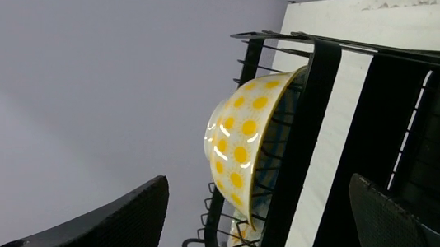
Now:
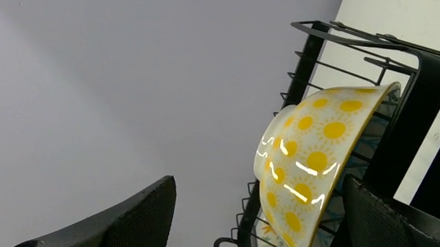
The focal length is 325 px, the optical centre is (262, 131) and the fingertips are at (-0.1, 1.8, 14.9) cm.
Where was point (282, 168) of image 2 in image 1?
[224, 139]
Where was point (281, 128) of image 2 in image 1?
[222, 111]
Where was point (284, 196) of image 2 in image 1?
[228, 161]
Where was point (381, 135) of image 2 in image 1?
[296, 103]
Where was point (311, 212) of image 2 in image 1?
[247, 167]
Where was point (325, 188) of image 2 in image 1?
[256, 145]
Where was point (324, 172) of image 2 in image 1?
[254, 134]
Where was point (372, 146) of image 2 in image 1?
[290, 113]
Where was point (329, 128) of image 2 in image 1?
[256, 101]
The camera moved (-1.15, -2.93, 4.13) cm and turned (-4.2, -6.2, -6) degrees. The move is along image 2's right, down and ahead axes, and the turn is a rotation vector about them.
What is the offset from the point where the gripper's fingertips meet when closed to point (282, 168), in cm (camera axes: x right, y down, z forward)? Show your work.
Same point in image 1: (224, 139)
Lens distortion: small
Corrected for the turn = (224, 139) rotated by (4.2, 6.2, 6) degrees = (260, 113)
Parallax in y = 113 - 168 = -55 px
Pixels from centre = 113 - 131 = -18 px
Depth = (focal length * move down - pixels from centre * move ahead) / parallax = (325 * (-2.93) - (-18) * 4.13) / (-55) = (-952.25 - (-74.34)) / (-55) = -877.91 / (-55) = 16.0 cm
Right of the camera = (x - centre x) * depth / focal length = (282 - 262) * 16.0 / 325 = 1.0 cm
Down from the camera = (y - centre y) * depth / focal length = (168 - 131) * 16.0 / 325 = 1.8 cm
Offset = (right, down, depth) - fingertips = (1.0, 1.8, 16.0) - (-0.1, 1.8, 14.9) = (1.1, 0.0, 1.1) cm
Between the fingers? maybe
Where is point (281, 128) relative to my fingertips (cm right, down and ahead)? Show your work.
Same point in image 1: (222, 111)
Lens distortion: small
Corrected for the turn = (222, 111) rotated by (4.2, 6.2, 6) degrees = (261, 85)
Parallax in y = 85 - 128 = -43 px
Pixels from centre = 85 - 131 = -46 px
Depth = (focal length * move down - pixels from centre * move ahead) / parallax = (325 * (-2.93) - (-46) * 4.13) / (-43) = (-952.25 - (-189.98)) / (-43) = -762.27 / (-43) = 17.7 cm
Right of the camera = (x - centre x) * depth / focal length = (281 - 262) * 17.7 / 325 = 1.0 cm
Down from the camera = (y - centre y) * depth / focal length = (128 - 131) * 17.7 / 325 = -0.2 cm
Offset = (right, down, depth) - fingertips = (1.0, -0.2, 17.7) - (-0.1, 1.8, 14.9) = (1.1, -2.0, 2.8) cm
Between the fingers? no
